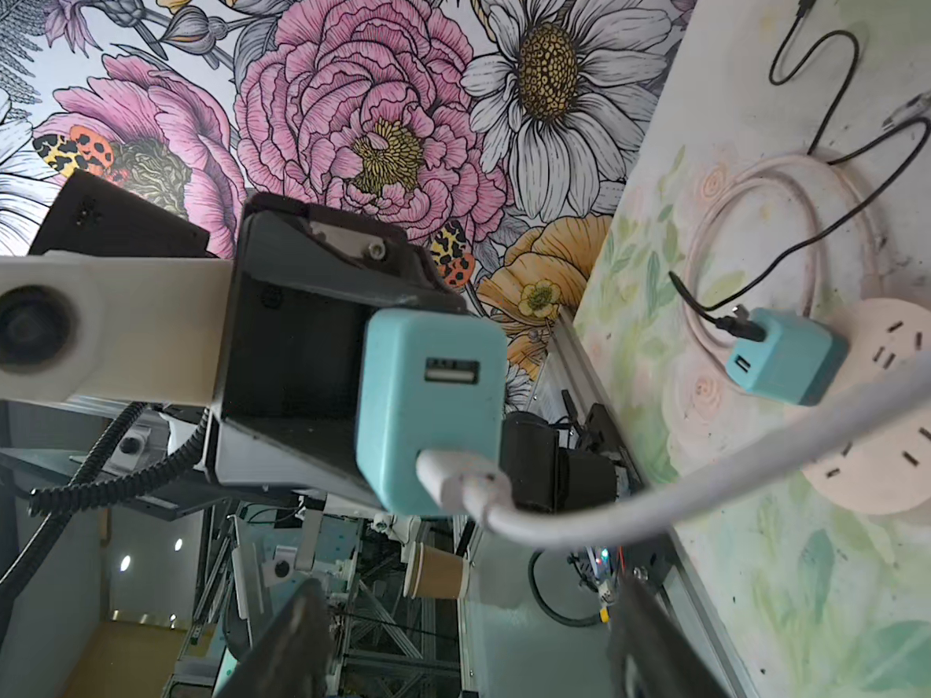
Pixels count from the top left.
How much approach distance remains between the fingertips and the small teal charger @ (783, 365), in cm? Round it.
Around 17 cm forward.
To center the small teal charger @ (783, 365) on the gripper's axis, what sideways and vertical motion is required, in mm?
The gripper should go 168 mm right and 64 mm down.
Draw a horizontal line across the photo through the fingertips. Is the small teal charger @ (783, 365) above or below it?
The small teal charger @ (783, 365) appears above the fingertips in the photo.
